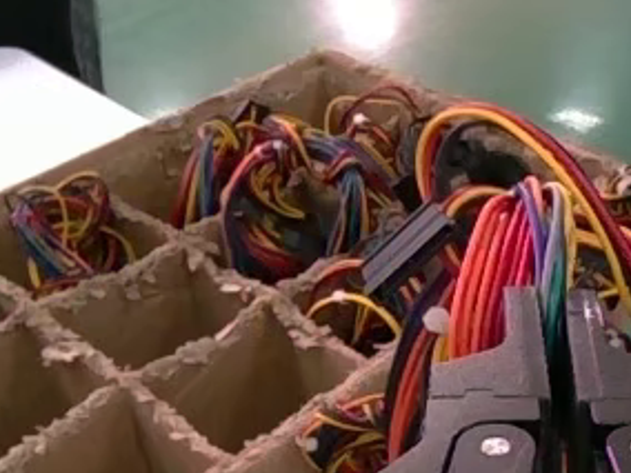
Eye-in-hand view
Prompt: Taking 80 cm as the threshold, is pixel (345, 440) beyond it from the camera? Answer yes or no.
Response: No

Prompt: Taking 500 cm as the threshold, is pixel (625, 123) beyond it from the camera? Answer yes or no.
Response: No

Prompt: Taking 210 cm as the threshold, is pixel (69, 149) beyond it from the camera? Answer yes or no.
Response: No

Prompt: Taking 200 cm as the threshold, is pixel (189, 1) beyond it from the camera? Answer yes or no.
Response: Yes

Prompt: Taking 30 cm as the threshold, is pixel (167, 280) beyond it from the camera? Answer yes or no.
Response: Yes

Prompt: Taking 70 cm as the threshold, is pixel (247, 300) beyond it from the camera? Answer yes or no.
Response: No

